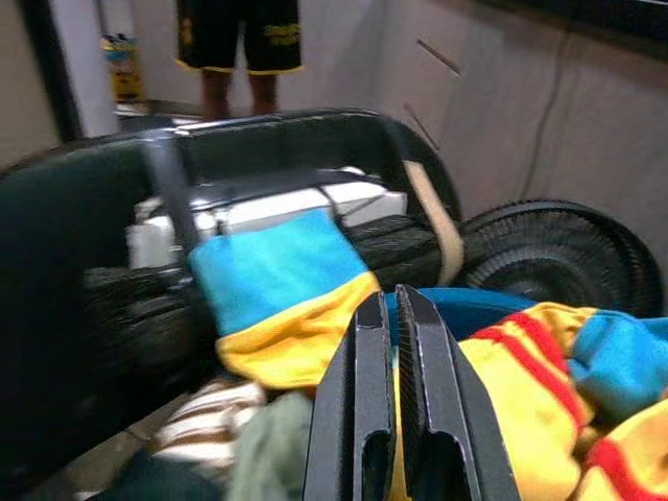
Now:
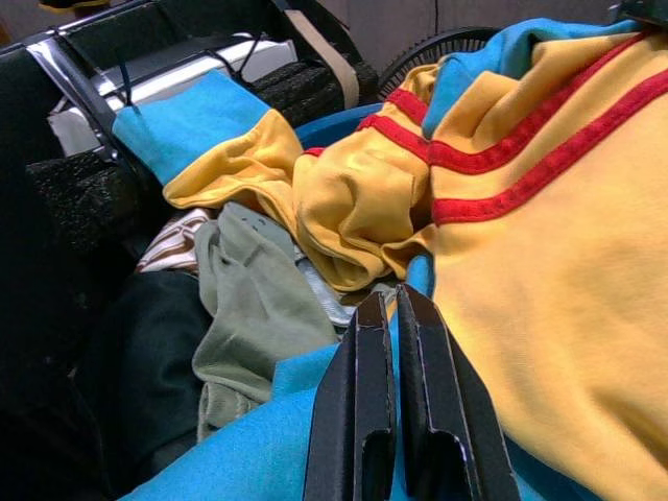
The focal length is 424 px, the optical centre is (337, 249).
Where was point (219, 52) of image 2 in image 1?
[328, 188]
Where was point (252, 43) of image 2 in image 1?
[363, 185]
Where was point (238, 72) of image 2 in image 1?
[342, 215]
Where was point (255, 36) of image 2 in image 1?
[365, 174]
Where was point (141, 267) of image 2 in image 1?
[161, 444]
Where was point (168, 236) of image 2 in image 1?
[207, 410]
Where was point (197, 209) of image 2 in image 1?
[253, 384]
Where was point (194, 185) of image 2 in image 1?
[258, 343]
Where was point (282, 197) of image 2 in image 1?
hidden
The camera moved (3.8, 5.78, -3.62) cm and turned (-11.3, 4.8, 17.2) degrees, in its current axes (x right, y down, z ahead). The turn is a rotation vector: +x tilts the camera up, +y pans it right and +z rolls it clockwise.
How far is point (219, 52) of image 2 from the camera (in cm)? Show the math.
In image 1: (328, 188)
Lens distortion: small
With the camera's turn undone = (328, 188) rotated by (11.3, -4.8, -17.2) degrees = (260, 111)
Parallax in y = 111 − 52 = 59 px
Pixels from centre = 111 − 249 = -138 px
Depth = (focal length × move down − pixels from centre × move ahead) ÷ parallax = (424 × 5.78 − (-138) × (-3.62)) ÷ 59 = (2450.72 − 499.56) ÷ 59 = 1951.16 ÷ 59 = 33.1 cm
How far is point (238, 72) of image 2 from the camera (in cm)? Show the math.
In image 1: (342, 215)
Lens distortion: small
With the camera's turn undone = (342, 215) rotated by (11.3, -4.8, -17.2) degrees = (283, 135)
Parallax in y = 135 − 72 = 63 px
Pixels from centre = 135 − 249 = -114 px
Depth = (focal length × move down − pixels from centre × move ahead) ÷ parallax = (424 × 5.78 − (-114) × (-3.62)) ÷ 63 = (2450.72 − 412.68) ÷ 63 = 2038.04 ÷ 63 = 32.3 cm
